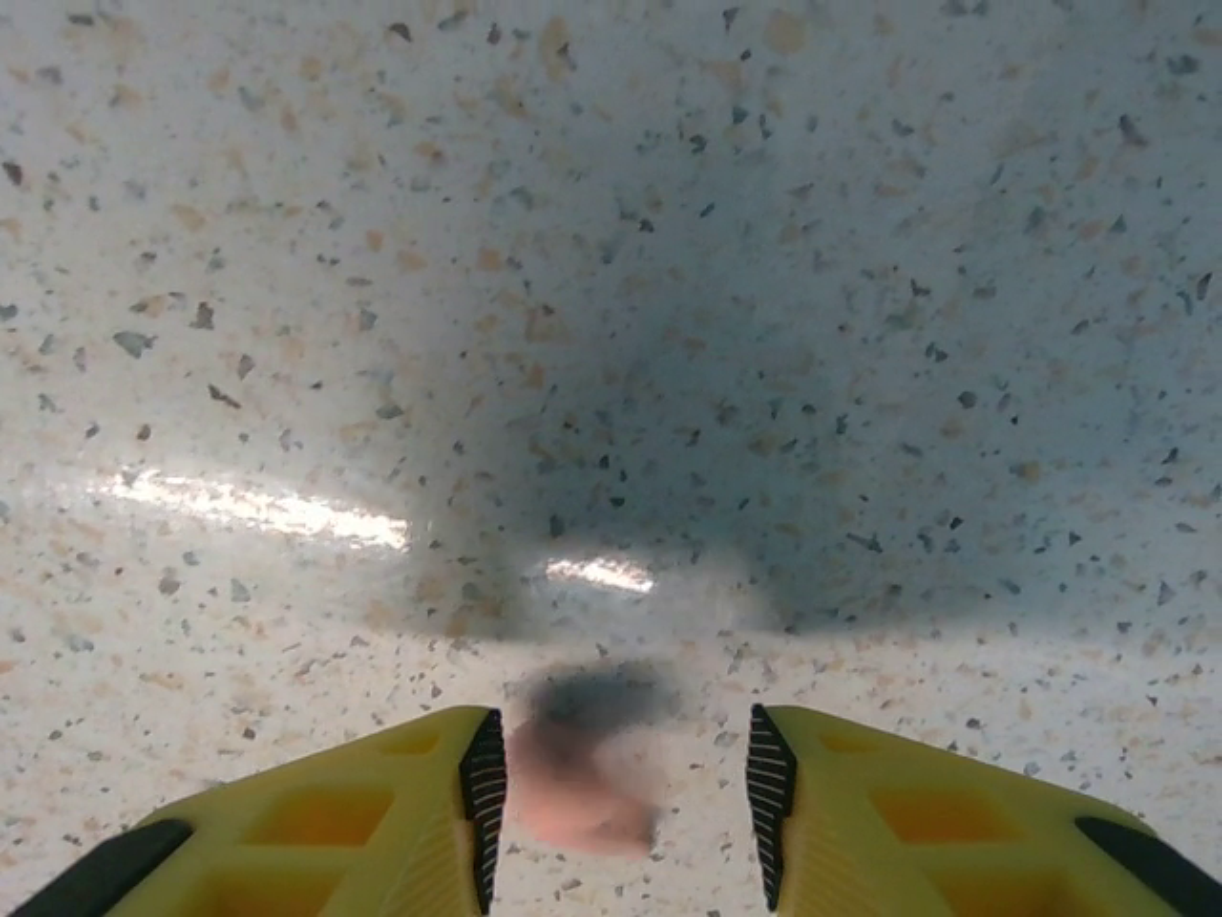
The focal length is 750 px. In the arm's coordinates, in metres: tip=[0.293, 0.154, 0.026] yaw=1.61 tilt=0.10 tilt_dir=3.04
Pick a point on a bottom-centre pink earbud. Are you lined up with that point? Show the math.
Bottom-centre pink earbud: at (568, 791)
Where the gripper would land: (622, 663)
Gap right in the picture ≈ -0.008 m
Gap up in the picture ≈ -0.025 m
Picture right, in the arm's axes = (cos(yaw), sin(yaw)) = (cos(1.61), sin(1.61)) = (-0.039, 0.999)
Picture up, in the arm's axes = (-sin(yaw), cos(yaw)) = (-0.999, -0.039)
Move = gap right * picture right + gap up * picture up = -0.008 * (-0.039, 0.999) + (-0.025) * (-0.999, -0.039) = (0.025, -0.007) m
Goal = tip + move = (0.293, 0.154) + (0.025, -0.007) = (0.318, 0.147) m
Distance to move = sqrt(0.025^2 + (-0.007)^2) = 0.026 m
Lined up (within 0.02 m)? 0.026 >= 0.02, so no
